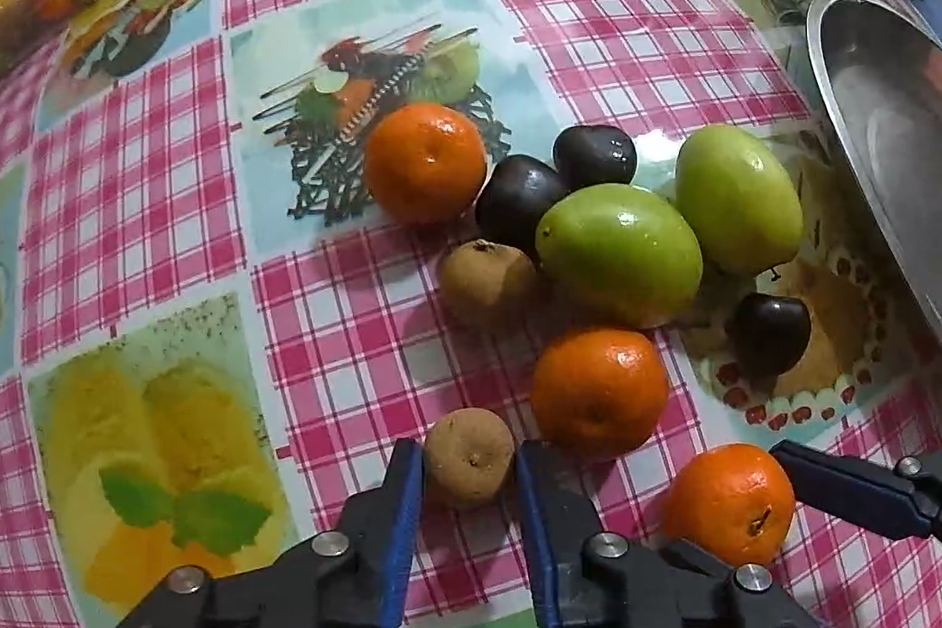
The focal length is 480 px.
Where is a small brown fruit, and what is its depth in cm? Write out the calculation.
Position in the image: (467, 459)
Edge pixels: (470, 407), (470, 505)
Size in pixels = 505 - 407 = 98 px
True size: about 2.5 cm
Depth = focal length * true size / size in pixels = 480 * 2.5 / 98 = 12.2 cm
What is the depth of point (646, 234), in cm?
10.7
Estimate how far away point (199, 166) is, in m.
0.156
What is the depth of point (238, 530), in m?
0.129
